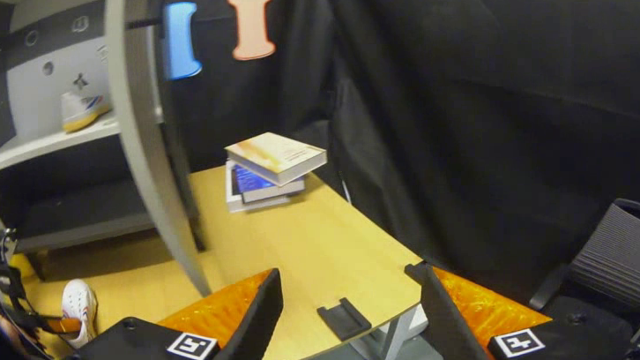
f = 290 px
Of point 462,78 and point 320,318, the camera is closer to point 320,318.
